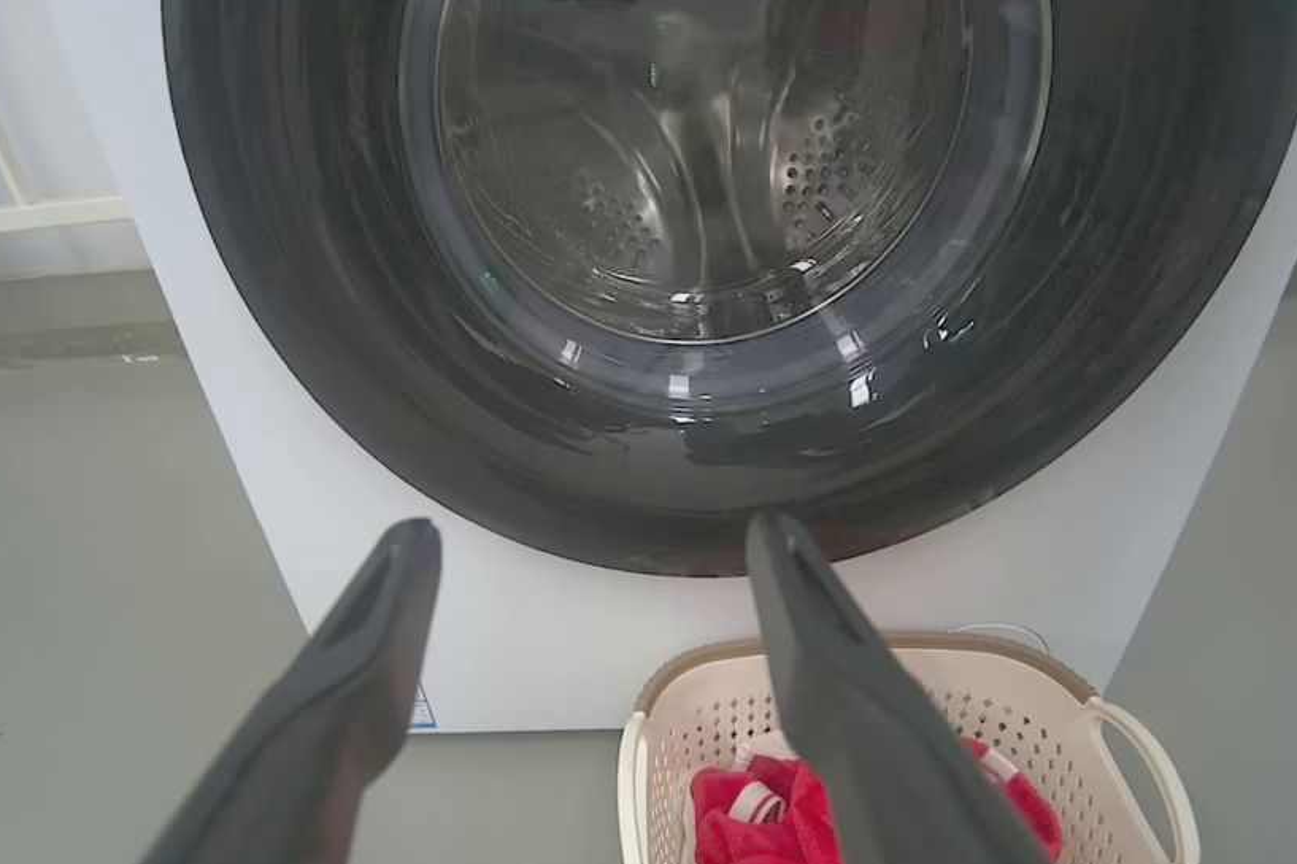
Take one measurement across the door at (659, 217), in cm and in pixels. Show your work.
Real size ≈ 48.9 cm
Opposite edges: (207, 217), (1256, 217)
Size in the image = 1256 - 207 = 1049 px
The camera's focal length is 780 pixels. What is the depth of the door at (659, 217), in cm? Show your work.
Depth = focal length · real size / size in the image = 780 · 48.9 / 1049 = 36.4 cm
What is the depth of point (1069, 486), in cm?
48.0
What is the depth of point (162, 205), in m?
0.405
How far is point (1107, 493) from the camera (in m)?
0.482
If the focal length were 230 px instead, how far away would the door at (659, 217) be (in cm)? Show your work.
Depth = focal length · real size / size in the image = 230 · 48.9 / 1049 = 10.7 cm
